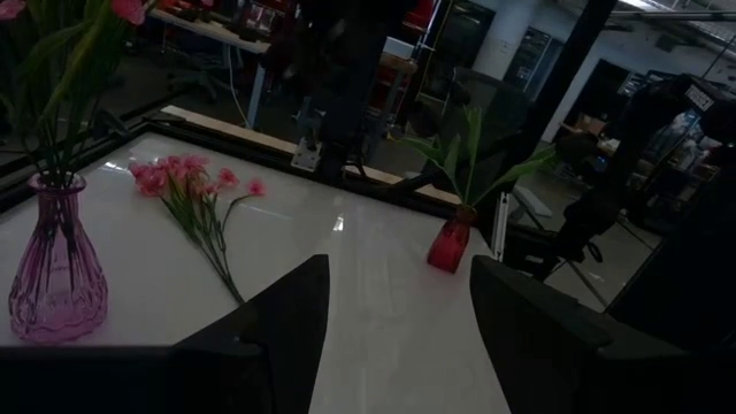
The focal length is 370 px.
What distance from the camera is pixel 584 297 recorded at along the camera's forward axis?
2621mm

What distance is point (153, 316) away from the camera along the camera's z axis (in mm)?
373

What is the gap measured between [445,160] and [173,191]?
39.5cm

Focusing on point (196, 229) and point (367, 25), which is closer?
point (367, 25)

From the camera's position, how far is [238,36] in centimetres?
269.8

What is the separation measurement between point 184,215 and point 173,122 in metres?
0.337

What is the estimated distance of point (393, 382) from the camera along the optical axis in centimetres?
40.4

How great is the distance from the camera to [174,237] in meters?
0.483

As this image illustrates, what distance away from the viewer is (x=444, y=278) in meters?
0.614

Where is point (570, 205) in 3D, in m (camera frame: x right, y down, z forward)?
(0.472, -0.012, 0.873)

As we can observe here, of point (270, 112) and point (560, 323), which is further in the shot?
point (270, 112)

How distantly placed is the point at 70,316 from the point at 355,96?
54.2 centimetres

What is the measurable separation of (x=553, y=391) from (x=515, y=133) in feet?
2.459

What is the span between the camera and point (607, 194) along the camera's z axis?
805 millimetres

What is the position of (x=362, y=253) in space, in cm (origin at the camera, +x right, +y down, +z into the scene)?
(-1.2, 6.9, 60.0)

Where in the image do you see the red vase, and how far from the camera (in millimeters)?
(449, 244), 620 millimeters

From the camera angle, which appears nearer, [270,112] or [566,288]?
[566,288]

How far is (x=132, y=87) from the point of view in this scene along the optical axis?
298.1cm
